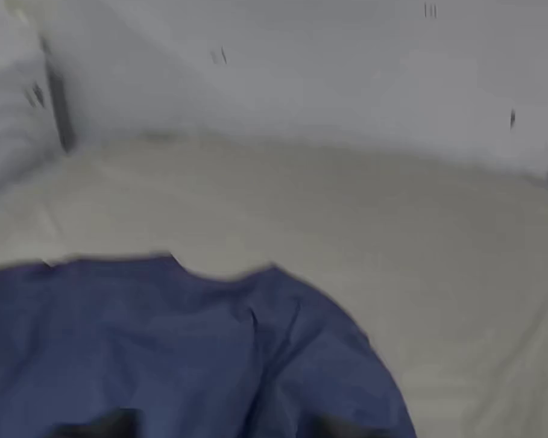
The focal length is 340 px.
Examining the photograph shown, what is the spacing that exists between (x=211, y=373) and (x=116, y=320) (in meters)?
0.14

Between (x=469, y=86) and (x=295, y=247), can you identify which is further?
(x=469, y=86)

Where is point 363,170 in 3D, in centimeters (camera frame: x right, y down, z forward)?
(21.3, -11.7, 79.7)

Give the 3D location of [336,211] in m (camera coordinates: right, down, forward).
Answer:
(0.112, -0.015, 0.617)

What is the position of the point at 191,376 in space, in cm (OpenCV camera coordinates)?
(-7.8, 15.1, 29.8)

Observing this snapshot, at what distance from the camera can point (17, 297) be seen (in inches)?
14.51

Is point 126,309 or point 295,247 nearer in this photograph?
point 126,309

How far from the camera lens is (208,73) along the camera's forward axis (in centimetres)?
105.2

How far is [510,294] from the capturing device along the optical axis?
44.8cm

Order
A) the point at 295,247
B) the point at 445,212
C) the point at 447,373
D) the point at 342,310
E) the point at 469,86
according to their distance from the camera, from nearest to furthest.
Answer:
the point at 447,373 < the point at 342,310 < the point at 295,247 < the point at 445,212 < the point at 469,86

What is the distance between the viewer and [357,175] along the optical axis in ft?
2.52

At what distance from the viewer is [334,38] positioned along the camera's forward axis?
3.122 ft

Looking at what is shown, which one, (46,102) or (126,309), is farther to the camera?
(46,102)

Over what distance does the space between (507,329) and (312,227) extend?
340 millimetres

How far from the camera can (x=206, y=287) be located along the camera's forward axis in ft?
1.37

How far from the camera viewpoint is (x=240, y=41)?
0.99 meters

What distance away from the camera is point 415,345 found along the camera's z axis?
0.36 meters

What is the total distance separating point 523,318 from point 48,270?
70.5 cm

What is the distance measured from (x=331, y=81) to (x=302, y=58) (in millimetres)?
110

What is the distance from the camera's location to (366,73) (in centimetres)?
98.8

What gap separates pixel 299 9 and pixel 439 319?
924 mm

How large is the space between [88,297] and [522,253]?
2.396ft

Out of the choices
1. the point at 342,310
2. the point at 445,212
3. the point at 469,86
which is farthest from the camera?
the point at 469,86
